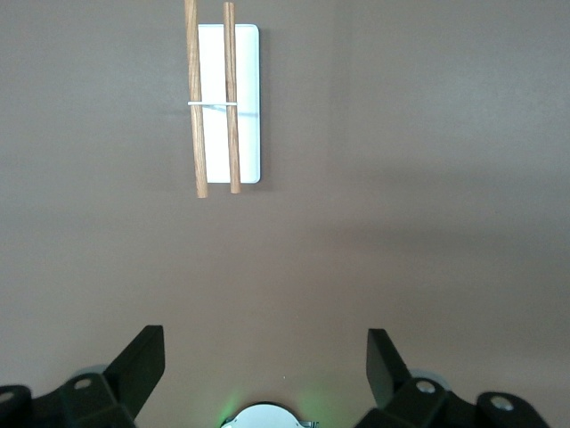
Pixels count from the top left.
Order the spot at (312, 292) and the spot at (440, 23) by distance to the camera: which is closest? Should be the spot at (440, 23).
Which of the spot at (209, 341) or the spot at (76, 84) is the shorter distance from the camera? The spot at (76, 84), I think.
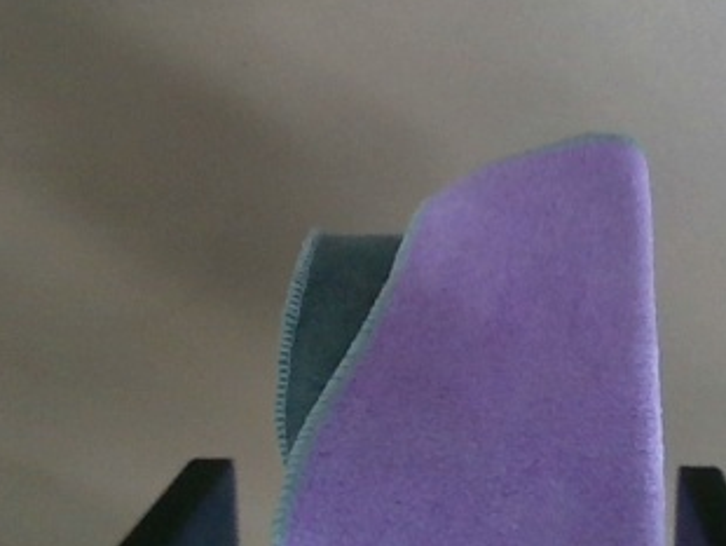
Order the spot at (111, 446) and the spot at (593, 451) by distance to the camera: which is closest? Should be the spot at (593, 451).
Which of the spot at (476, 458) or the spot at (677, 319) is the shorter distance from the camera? The spot at (476, 458), I think.
